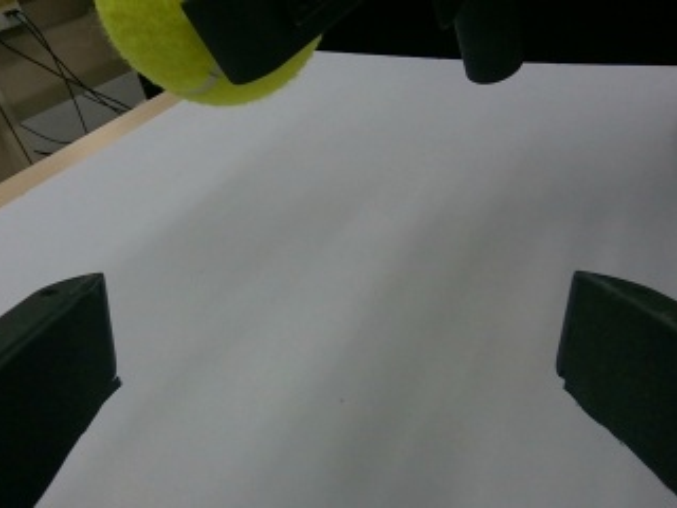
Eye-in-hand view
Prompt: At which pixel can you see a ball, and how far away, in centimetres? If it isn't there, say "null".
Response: (199, 49), 11.4 centimetres

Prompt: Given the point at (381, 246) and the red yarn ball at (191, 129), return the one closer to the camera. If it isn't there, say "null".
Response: null

